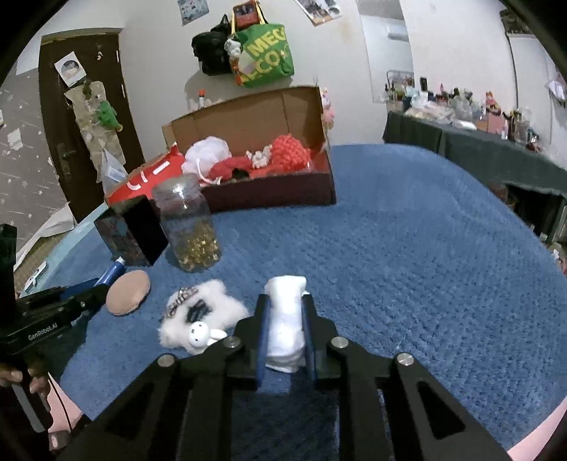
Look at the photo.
Comparing how far the white roll located at <285, 316> and the surface at <282, 271> are from the camera, the farther is the surface at <282, 271>.
The camera sees the surface at <175, 89> at a depth of 108 cm.
The photo places the surface at <115, 331> at a depth of 13 cm.
The estimated depth of the surface at <354, 73> from the camera is 93 cm.
